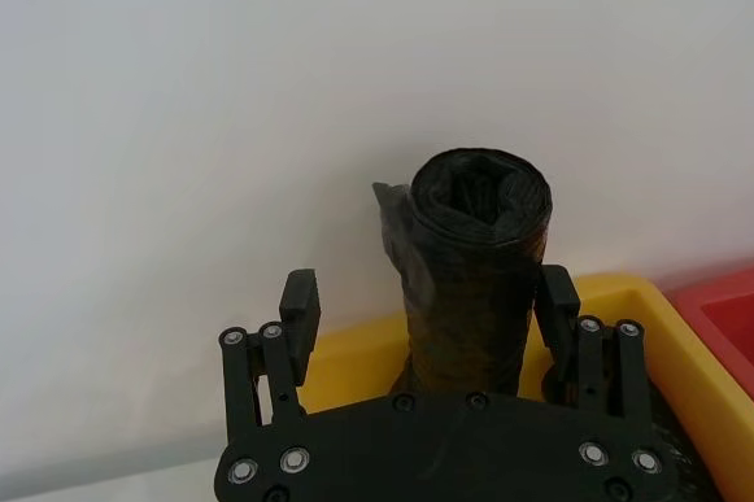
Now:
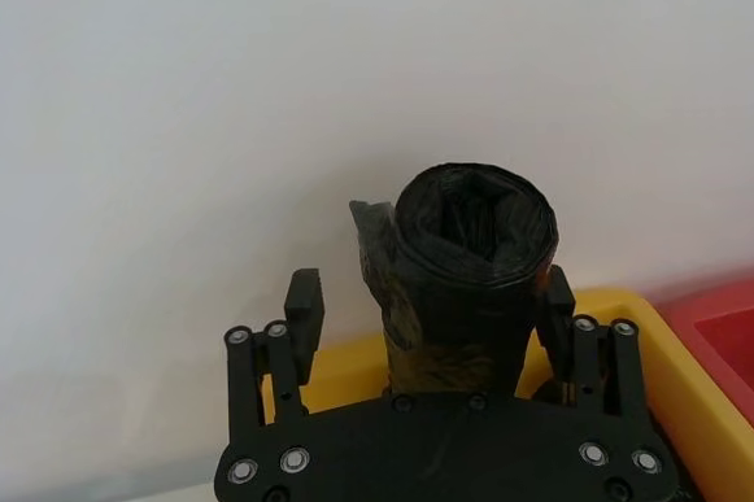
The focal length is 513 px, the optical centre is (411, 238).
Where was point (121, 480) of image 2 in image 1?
[157, 452]
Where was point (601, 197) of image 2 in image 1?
[606, 183]
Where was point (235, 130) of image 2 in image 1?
[265, 119]
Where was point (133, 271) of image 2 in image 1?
[172, 251]
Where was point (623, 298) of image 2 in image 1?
[631, 283]
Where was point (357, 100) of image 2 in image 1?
[375, 91]
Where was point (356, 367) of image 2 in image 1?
[375, 344]
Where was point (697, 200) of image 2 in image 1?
[701, 186]
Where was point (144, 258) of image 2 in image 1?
[182, 239]
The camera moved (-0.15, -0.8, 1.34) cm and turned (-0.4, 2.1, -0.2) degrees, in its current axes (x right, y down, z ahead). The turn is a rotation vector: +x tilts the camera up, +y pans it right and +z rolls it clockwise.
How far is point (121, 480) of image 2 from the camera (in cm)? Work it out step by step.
In image 1: (157, 452)
Lens distortion: small
Without the rotation = (157, 452) rotated by (0.4, -2.1, 0.2) degrees = (133, 451)
Shift in y = 451 - 480 = -29 px
Pixels from centre = 451 - 238 = 213 px
Depth = (focal length · move down - pixels from centre · move ahead) / shift = (513 · (-0.8) - 213 · 1.34) / (-29) = (-410.4 - 285.42) / (-29) = -695.82 / (-29) = 24.0 cm
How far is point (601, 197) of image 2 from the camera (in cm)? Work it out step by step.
In image 1: (606, 183)
Lens distortion: small
Without the rotation = (606, 183) rotated by (0.4, -2.1, 0.2) degrees = (585, 181)
Shift in x = 585 - 601 = -16 px
Pixels from centre = 585 - 411 = 174 px
Depth = (focal length · move right - pixels from centre · move ahead) / shift = (513 · (-0.15) - 174 · 1.34) / (-16) = (-76.95 - 233.16) / (-16) = -310.11 / (-16) = 19.4 cm
